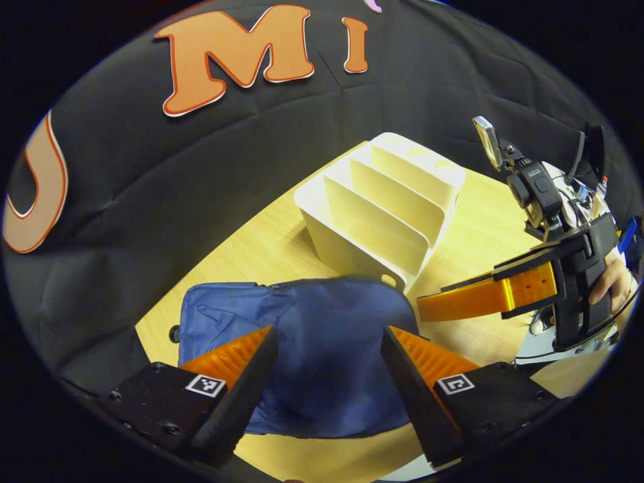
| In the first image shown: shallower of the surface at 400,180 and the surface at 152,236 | the surface at 152,236 |
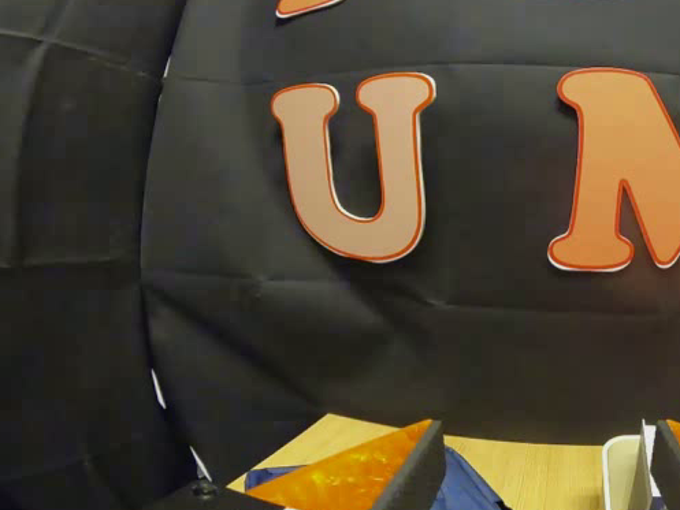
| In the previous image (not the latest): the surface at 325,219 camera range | 0.455 metres |
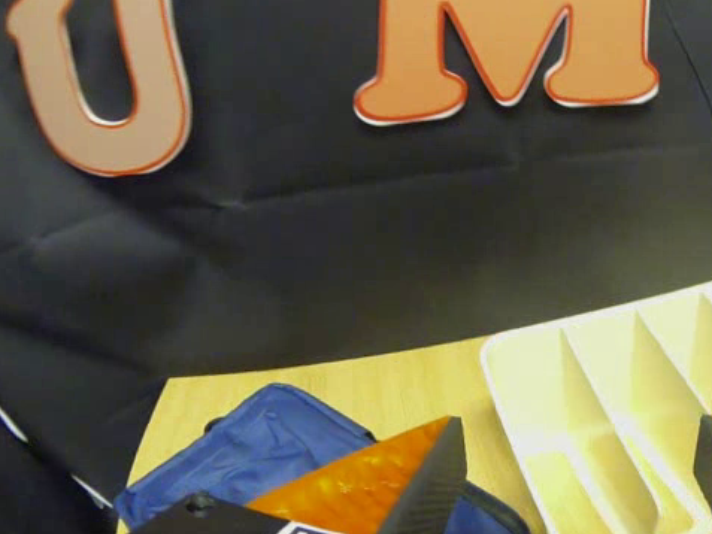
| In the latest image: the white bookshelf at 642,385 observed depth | 0.439 metres |
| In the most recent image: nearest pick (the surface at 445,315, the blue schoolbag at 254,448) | the blue schoolbag at 254,448 |
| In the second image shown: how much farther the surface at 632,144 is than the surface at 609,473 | 0.061 metres |
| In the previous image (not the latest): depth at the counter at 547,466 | 0.604 metres |
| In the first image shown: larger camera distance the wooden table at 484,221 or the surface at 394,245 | the wooden table at 484,221 |
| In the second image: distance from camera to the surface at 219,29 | 0.736 metres |
